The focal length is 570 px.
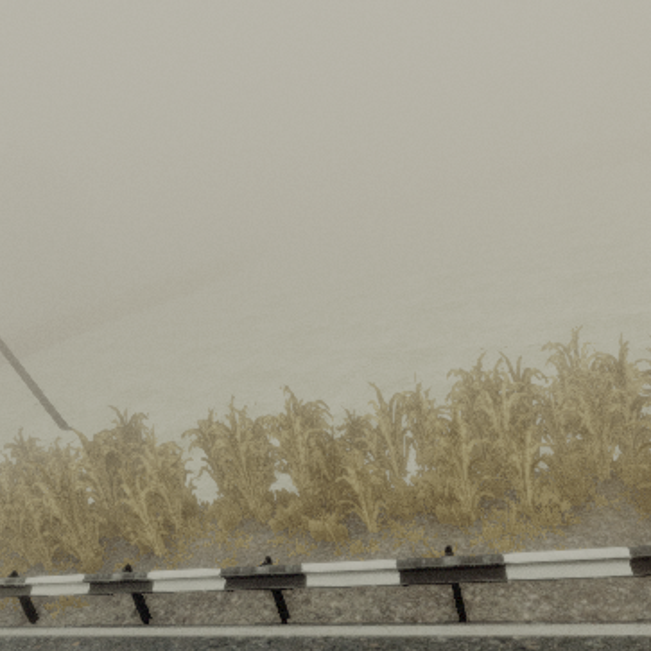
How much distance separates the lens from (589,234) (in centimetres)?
3036

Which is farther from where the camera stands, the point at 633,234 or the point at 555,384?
the point at 633,234

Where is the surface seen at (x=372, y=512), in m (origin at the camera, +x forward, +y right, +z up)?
(8.03, 0.62, -2.66)

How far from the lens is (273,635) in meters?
6.15

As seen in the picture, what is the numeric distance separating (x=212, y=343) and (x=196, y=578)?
74.0ft

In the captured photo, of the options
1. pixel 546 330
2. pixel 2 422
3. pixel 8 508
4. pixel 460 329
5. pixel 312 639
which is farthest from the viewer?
pixel 2 422

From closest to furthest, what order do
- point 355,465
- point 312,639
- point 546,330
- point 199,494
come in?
point 312,639
point 355,465
point 199,494
point 546,330

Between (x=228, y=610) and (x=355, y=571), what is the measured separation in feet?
7.24

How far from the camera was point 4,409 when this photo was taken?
1049 inches

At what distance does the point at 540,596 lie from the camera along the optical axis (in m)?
6.29

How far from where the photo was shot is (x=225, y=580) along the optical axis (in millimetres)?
6307

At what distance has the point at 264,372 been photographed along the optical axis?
67.9ft

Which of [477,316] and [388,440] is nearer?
[388,440]

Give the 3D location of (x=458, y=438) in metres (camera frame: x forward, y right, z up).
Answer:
(7.66, 1.65, -1.51)

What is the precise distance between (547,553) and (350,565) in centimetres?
186

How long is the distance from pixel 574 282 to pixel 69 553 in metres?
19.1

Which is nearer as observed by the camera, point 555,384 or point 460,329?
point 555,384
